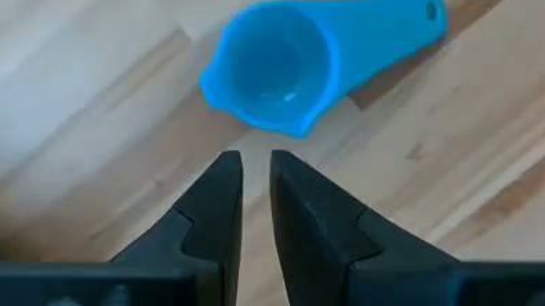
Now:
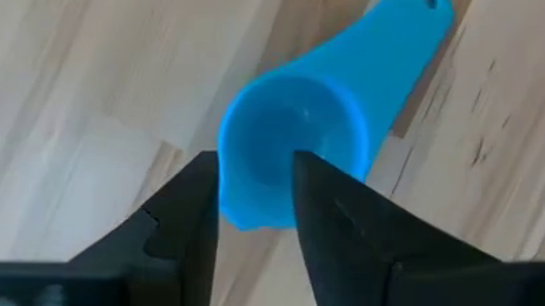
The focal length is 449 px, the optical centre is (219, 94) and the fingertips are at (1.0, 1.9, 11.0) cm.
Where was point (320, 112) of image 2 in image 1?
[309, 53]
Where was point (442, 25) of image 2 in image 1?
[432, 35]
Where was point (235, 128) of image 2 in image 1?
[240, 33]
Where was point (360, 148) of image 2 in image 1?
[324, 97]
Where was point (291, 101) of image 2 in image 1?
[291, 36]
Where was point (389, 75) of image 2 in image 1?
[372, 49]
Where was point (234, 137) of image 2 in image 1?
[237, 38]
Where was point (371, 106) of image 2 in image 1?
[348, 67]
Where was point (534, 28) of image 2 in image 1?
[503, 75]
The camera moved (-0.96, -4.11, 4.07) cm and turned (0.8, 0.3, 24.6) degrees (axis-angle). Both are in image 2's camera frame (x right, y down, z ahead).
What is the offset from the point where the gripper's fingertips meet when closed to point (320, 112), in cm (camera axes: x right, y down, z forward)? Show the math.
In image 1: (309, 53)
Lens distortion: small
Without the rotation = (309, 53) rotated by (-0.8, -0.3, -24.6) degrees = (283, 26)
Shift in y = 26 - 112 = -86 px
Pixels from centre = 26 - 94 = -68 px
Depth = (focal length * move down - pixels from centre * move ahead) / shift = (449 * (-4.11) - (-68) * 4.07) / (-86) = (-1845.39 - (-276.76)) / (-86) = -1568.63 / (-86) = 18.2 cm
Right of the camera = (x - centre x) * depth / focal length = (320 - 219) * 18.2 / 449 = 4.1 cm
Down from the camera = (y - centre y) * depth / focal length = (112 - 94) * 18.2 / 449 = 0.7 cm
Offset = (right, down, depth) - fingertips = (4.1, 0.7, 18.2) - (1.0, 1.9, 11.0) = (3.1, -1.2, 7.2) cm
Would the fingertips close on that exact spot? no
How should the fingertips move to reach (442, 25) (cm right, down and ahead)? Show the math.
In image 1: (432, 35)
Lens distortion: small
Without the rotation = (432, 35) rotated by (-0.8, -0.3, -24.6) degrees = (386, -41)
Shift in y = -41 - 25 = -66 px
Pixels from centre = -41 - 94 = -135 px
Depth = (focal length * move down - pixels from centre * move ahead) / shift = (449 * (-4.11) - (-135) * 4.07) / (-66) = (-1845.39 - (-549.45)) / (-66) = -1295.94 / (-66) = 19.6 cm
Right of the camera = (x - centre x) * depth / focal length = (442 - 219) * 19.6 / 449 = 9.7 cm
Down from the camera = (y - centre y) * depth / focal length = (25 - 94) * 19.6 / 449 = -3.0 cm
Offset = (right, down, depth) - fingertips = (9.7, -3.0, 19.6) - (1.0, 1.9, 11.0) = (8.7, -4.9, 8.6) cm
Would the fingertips close on that exact spot? no
